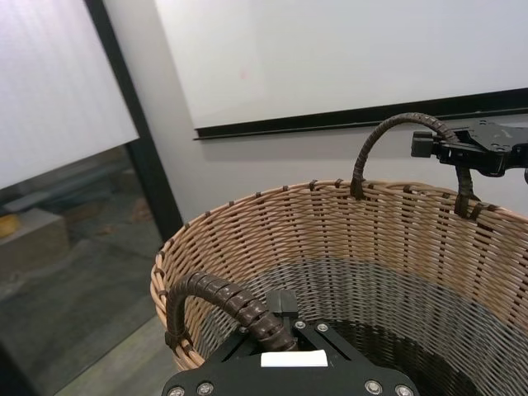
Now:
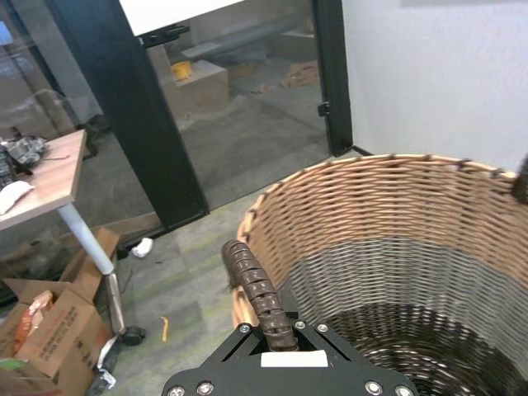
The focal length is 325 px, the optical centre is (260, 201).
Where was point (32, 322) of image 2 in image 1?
out of view
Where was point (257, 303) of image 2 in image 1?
on the gripper
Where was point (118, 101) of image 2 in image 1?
out of view
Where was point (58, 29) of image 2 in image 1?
out of view
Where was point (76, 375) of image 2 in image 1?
out of view
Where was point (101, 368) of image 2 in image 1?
out of view
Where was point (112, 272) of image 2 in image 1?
out of view
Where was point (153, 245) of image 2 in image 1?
out of view
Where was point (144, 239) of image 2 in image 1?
out of view
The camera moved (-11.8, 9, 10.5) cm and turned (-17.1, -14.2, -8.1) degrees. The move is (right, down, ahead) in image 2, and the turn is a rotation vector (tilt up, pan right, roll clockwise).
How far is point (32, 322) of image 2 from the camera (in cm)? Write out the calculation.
In image 1: out of view, so can't triangulate
Depth by eye ≈ 117.6 cm
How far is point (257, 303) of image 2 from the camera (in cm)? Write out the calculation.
In image 1: it moves with the camera, so can't triangulate
Depth by eye ≈ 10.3 cm
